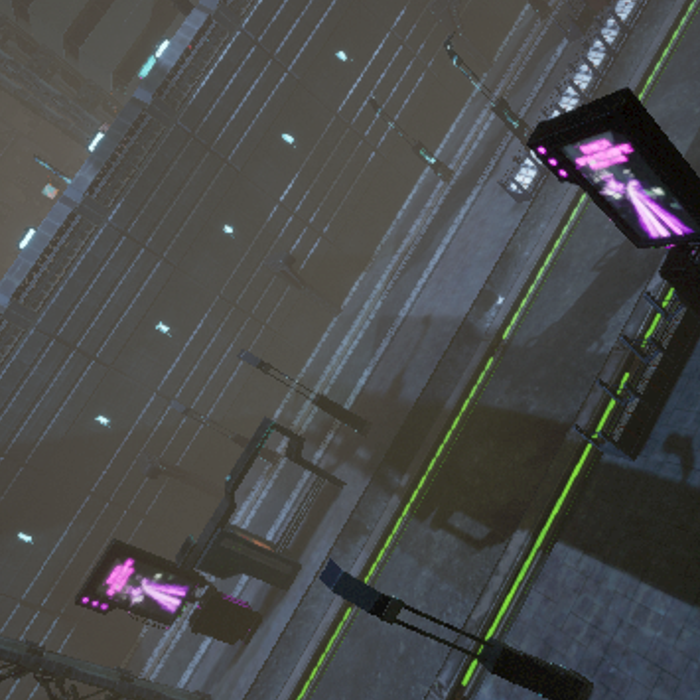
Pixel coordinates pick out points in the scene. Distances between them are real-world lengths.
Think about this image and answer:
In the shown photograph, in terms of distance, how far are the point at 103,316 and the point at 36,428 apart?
20.4 feet

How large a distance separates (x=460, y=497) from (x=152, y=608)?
38.0 ft

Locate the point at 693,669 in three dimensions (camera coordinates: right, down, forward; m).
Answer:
(5.81, 5.43, 9.45)

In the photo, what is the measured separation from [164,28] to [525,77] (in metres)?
25.6

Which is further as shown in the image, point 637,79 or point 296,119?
point 296,119

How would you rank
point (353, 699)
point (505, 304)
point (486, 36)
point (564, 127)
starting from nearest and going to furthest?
point (564, 127) → point (353, 699) → point (505, 304) → point (486, 36)

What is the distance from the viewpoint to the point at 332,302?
3719 centimetres

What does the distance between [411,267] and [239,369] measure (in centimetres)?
1113

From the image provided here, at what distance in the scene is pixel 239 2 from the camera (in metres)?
35.6

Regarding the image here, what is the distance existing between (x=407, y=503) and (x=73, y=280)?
67.7ft

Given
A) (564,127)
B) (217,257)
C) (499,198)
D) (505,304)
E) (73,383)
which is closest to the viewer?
(564,127)

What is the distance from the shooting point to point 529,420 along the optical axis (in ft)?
61.8

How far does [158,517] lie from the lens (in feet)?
114

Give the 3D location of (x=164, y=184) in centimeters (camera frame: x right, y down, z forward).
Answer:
(-883, -797, 3430)

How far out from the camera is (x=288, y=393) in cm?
3671

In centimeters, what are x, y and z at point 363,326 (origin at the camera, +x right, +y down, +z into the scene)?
(90, -107, 3271)

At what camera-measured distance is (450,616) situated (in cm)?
1681

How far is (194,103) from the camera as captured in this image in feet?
114

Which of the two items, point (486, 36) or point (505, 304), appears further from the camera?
point (486, 36)

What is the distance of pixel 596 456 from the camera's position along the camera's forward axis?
15530 millimetres

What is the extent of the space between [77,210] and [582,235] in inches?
942

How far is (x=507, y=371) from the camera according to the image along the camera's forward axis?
2139 centimetres
